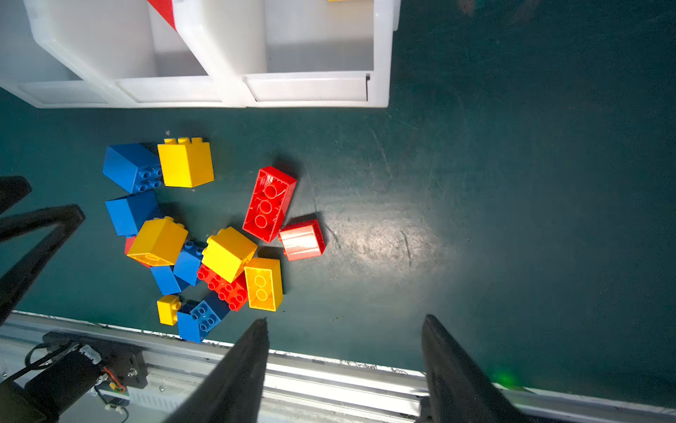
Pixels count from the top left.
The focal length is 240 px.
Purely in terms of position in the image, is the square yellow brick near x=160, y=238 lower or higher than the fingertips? higher
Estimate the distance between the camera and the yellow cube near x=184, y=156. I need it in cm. 22.3 centimetres
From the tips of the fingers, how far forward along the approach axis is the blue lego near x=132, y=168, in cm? 16.7 centimetres
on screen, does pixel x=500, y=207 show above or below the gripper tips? above
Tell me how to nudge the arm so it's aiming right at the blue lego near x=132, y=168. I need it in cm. 20.5 centimetres to the left, 0.5 centimetres up
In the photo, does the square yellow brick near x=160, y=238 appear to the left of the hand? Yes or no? yes
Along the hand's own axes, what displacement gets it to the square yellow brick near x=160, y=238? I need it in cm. 18.6 centimetres to the left, 6.2 centimetres down, 14.7 centimetres forward
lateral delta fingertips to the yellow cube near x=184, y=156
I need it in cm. 14.2 centimetres to the left
